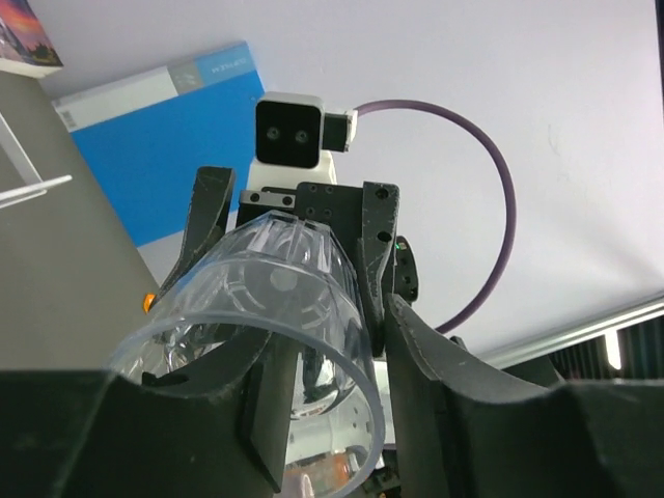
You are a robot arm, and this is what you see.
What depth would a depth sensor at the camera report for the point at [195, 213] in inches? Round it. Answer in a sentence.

In camera coordinates, the point at [195, 213] has a depth of 8 inches.

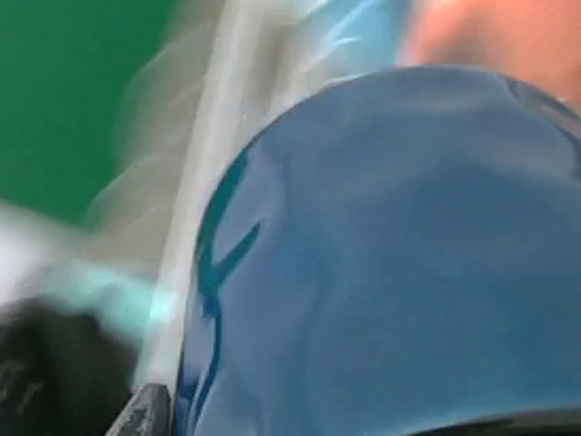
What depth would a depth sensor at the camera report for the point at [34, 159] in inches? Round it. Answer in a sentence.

In camera coordinates, the point at [34, 159] has a depth of 28 inches.

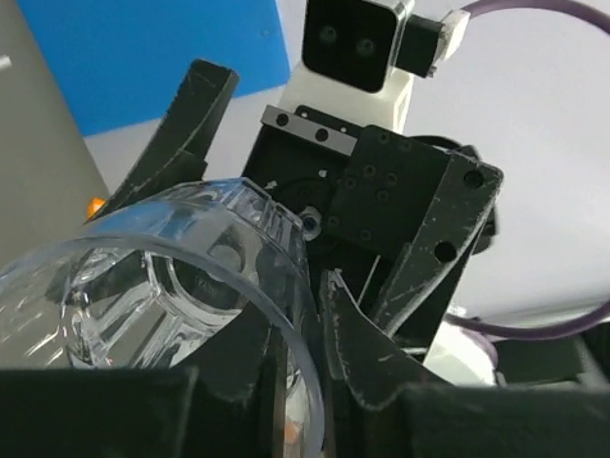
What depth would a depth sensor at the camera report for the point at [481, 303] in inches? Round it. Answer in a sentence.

In camera coordinates, the point at [481, 303] has a depth of 34 inches.

